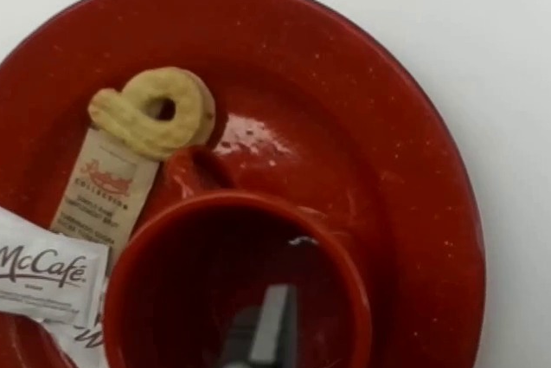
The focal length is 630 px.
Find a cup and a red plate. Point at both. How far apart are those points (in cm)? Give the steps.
Cup: at (233, 242), depth ~ 28.8 cm
Red plate: at (333, 138), depth ~ 27.4 cm
Offset across the image ~ 6.4 cm
Depth offset = 28.8 - 27.4 = 1.4 cm
Total distance = sqrt(offset across the image**2 + depth offset**2) = sqrt(6.4**2 + 1.4**2) = 6.6 cm
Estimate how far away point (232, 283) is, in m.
0.289
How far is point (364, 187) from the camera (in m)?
0.272
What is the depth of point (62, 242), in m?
0.298
